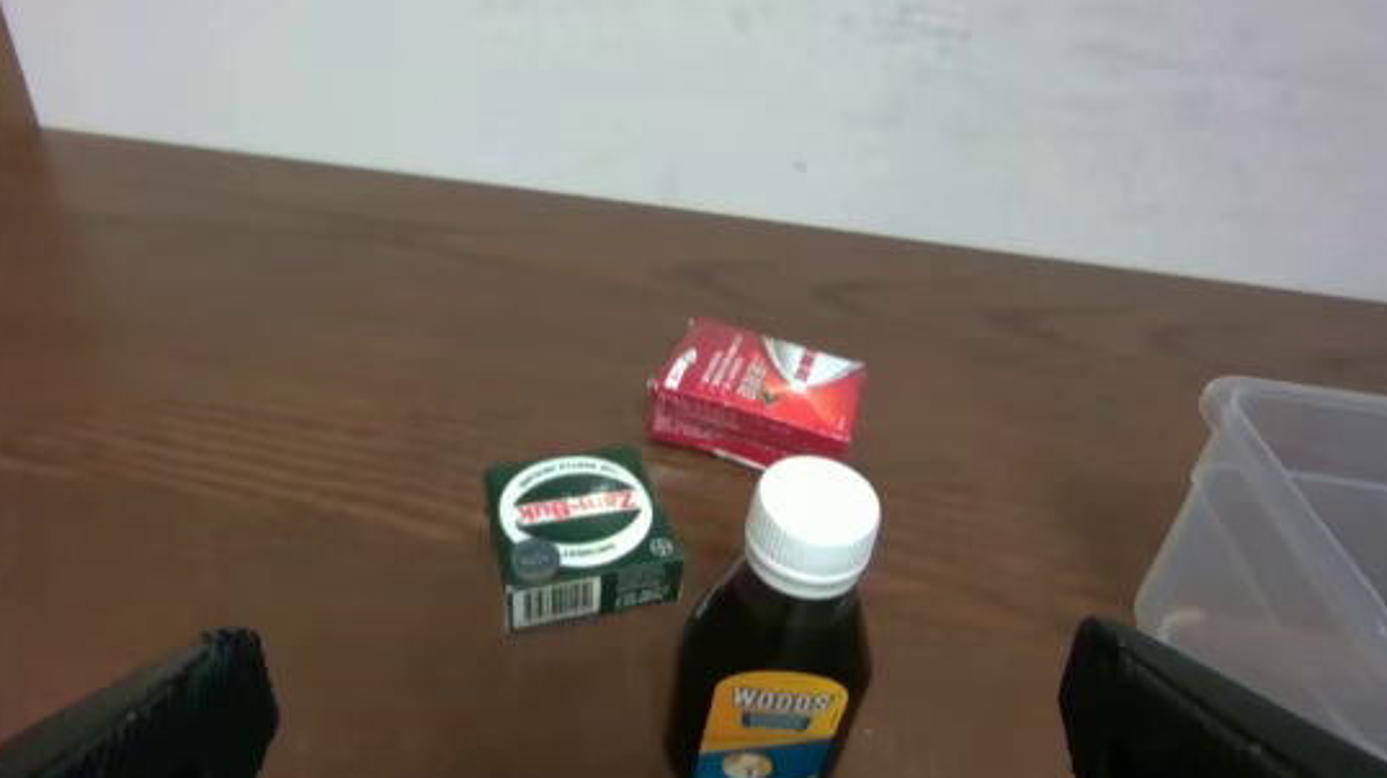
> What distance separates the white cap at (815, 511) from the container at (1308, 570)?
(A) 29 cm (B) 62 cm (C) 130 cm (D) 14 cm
(D)
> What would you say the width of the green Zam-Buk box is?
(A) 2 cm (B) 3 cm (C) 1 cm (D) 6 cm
(D)
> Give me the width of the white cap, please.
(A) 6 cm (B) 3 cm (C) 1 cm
(B)
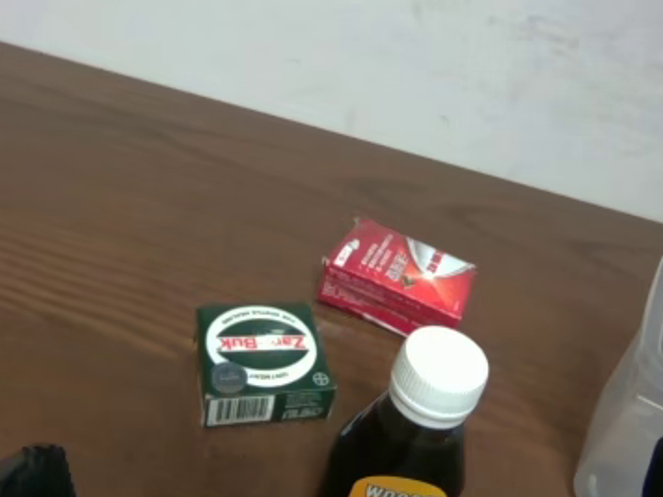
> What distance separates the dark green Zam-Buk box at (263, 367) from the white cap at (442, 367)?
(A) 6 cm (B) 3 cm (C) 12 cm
(C)
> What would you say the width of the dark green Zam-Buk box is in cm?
6 cm
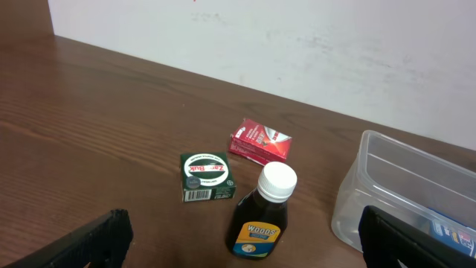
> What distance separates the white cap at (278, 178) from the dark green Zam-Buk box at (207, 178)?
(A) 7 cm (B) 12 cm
(B)
